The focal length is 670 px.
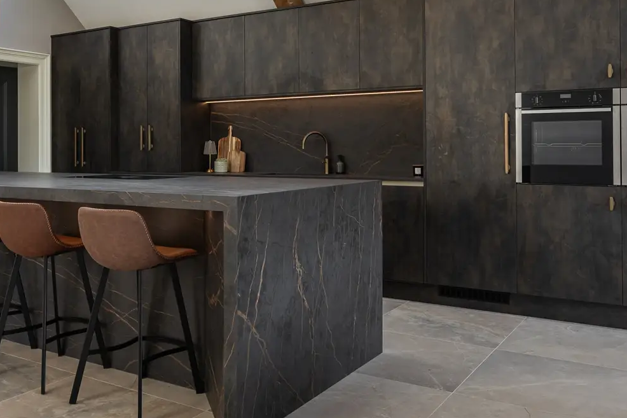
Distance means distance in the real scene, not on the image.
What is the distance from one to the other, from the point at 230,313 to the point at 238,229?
0.33 meters

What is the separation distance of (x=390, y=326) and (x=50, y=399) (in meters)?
2.28

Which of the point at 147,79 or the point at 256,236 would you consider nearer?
the point at 256,236

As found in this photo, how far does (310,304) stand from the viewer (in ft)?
10.2

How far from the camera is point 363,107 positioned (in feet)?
19.7

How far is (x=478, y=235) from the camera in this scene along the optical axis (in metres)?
4.95

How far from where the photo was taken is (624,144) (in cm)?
449

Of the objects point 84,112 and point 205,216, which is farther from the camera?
point 84,112

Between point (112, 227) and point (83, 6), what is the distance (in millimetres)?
5097

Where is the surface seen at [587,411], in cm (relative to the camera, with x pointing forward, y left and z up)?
(316, -116, -86)

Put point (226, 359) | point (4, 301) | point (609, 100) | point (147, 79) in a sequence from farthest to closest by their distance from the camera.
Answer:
point (147, 79)
point (609, 100)
point (4, 301)
point (226, 359)

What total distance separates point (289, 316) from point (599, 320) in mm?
2617

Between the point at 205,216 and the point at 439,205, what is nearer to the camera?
the point at 205,216

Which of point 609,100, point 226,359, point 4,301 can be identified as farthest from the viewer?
point 609,100

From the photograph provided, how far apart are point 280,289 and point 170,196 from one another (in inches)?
24.2

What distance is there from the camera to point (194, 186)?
312 cm

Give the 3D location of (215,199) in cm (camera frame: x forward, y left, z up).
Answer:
(254, 38, 4)

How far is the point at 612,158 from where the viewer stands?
4.53 meters

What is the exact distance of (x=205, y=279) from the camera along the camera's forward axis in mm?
3048

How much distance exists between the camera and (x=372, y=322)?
3.78 m

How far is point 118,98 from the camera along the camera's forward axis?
662cm

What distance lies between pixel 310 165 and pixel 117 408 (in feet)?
12.1

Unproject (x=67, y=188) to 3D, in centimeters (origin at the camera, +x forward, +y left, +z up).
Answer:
(307, 118, 10)
